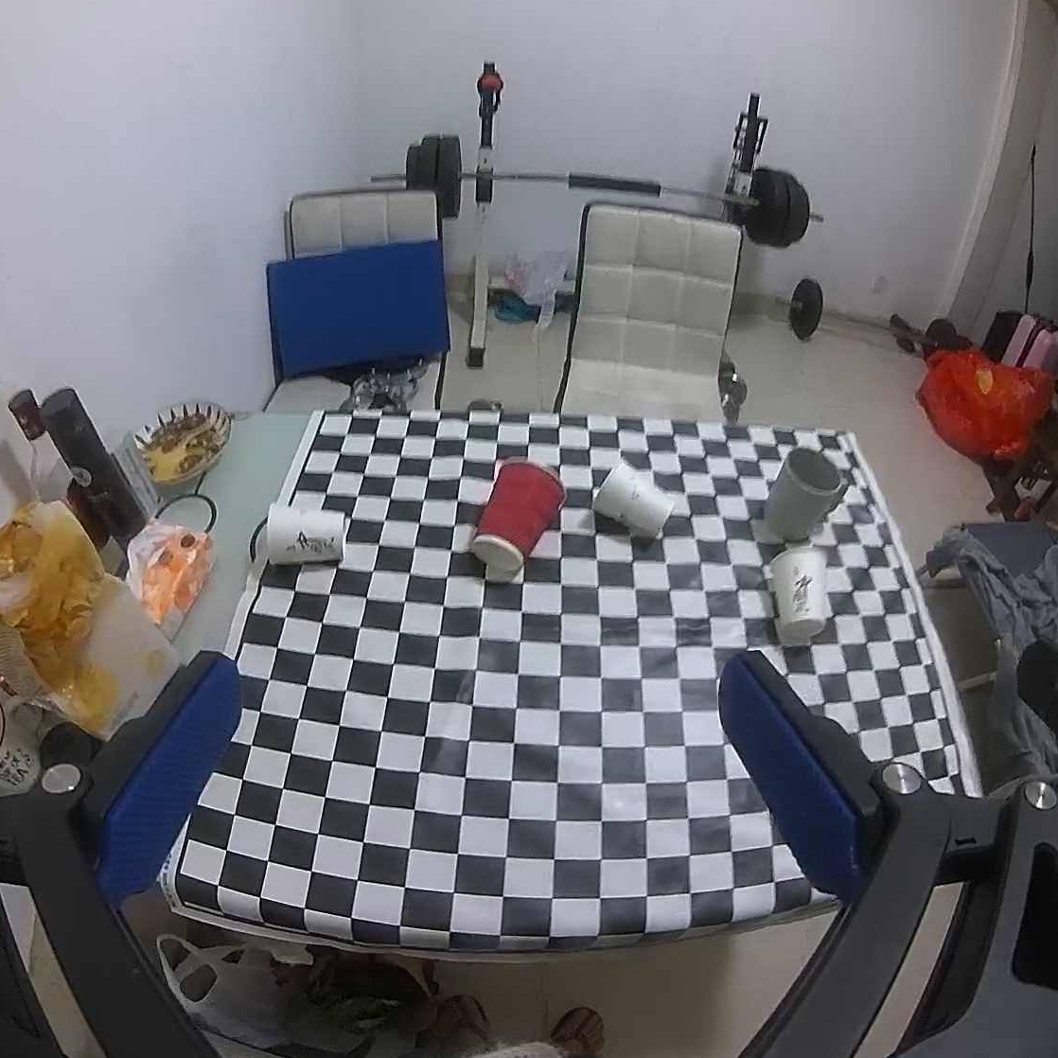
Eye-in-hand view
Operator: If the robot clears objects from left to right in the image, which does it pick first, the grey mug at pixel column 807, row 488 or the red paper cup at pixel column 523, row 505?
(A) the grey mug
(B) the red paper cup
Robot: (B) the red paper cup
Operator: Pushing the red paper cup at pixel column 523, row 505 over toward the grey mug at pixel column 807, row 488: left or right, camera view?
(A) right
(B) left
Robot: (A) right
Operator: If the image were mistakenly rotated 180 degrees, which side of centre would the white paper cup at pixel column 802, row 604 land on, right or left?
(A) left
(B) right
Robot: (A) left
